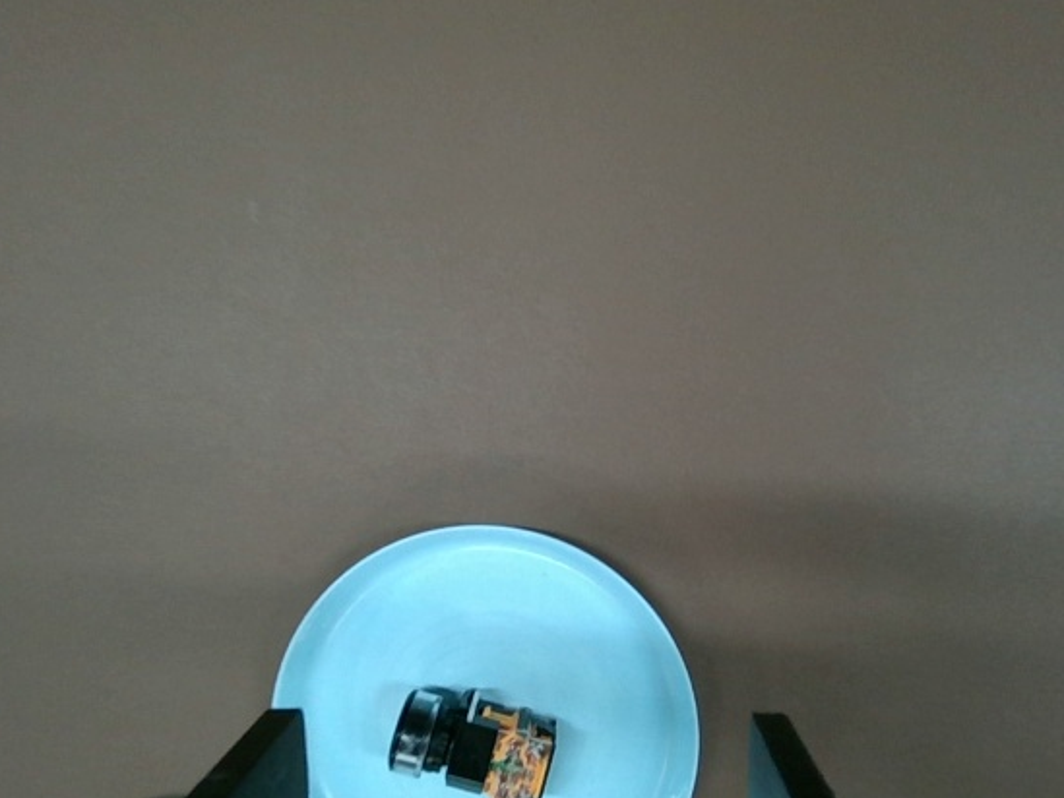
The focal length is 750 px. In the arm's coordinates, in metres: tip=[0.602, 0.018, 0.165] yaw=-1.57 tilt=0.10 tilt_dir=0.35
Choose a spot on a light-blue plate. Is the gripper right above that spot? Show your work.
Light-blue plate: pixel (510, 614)
Where the gripper would land: (565, 611)
Gap right in the image ≈ -0.025 m
Gap up in the image ≈ -0.002 m
Image right, in the arm's axes = (cos(yaw), sin(yaw)) = (cos(-1.57), sin(-1.57)) = (0.001, -1.000)
Image up, in the arm's axes = (-sin(yaw), cos(yaw)) = (1.000, 0.001)
Move = gap right × image right + gap up × image up = -0.025 × (0.001, -1.000) + (-0.002) × (1.000, 0.001) = (-0.002, 0.025) m
Target = tip + move = (0.602, 0.018) + (-0.002, 0.025) = (0.600, 0.043) m
Distance to move = √((-0.002)² + 0.025²) = 0.025 m
Lined up (within 0.02 m)? 0.025 ≥ 0.02, so no
